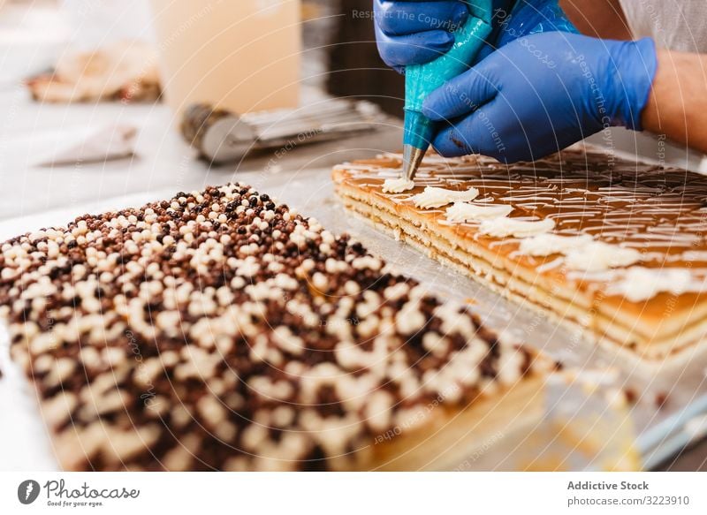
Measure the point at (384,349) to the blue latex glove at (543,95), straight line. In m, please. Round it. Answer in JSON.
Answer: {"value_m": 0.21}
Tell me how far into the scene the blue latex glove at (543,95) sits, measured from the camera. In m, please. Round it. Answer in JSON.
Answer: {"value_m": 0.52}
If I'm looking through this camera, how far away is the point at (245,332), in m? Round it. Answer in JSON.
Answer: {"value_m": 0.41}
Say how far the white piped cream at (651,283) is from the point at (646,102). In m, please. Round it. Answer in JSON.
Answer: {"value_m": 0.14}
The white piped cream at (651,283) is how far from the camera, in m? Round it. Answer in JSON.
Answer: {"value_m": 0.42}
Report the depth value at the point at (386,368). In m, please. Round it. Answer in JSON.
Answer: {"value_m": 0.39}
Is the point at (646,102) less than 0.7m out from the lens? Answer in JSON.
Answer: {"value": true}
